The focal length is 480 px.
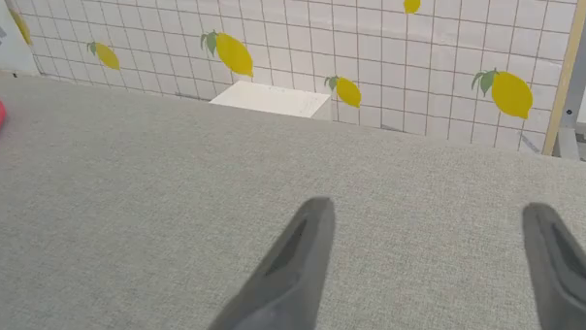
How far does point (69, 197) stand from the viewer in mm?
399

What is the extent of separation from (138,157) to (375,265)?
23.4cm

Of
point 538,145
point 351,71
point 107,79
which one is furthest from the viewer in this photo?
point 107,79

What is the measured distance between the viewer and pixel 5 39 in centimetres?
139.3

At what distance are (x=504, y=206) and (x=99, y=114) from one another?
40.2cm

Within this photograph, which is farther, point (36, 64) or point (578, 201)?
point (36, 64)

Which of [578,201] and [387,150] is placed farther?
[387,150]

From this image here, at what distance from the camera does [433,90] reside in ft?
3.050

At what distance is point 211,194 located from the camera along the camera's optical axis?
0.385m

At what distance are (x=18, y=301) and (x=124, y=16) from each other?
0.973m

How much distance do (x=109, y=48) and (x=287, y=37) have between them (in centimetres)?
47.1

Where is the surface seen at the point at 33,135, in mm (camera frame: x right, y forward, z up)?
(-227, 494, 26)

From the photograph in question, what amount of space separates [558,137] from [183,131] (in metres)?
0.787

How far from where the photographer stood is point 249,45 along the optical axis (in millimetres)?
1067

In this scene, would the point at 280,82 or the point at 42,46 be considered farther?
the point at 42,46

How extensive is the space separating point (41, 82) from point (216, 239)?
39.8 centimetres

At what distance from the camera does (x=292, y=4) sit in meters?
0.971

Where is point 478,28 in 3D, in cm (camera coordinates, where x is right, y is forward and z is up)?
(33.3, 82.3, 24.9)

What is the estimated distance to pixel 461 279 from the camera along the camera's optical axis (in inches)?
11.23

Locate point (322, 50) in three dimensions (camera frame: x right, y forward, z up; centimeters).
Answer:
(6.3, 99.6, 23.3)

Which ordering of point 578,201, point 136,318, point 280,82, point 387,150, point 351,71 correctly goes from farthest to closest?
point 280,82
point 351,71
point 387,150
point 578,201
point 136,318

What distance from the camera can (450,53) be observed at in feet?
2.866

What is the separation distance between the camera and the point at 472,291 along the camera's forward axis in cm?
27.6
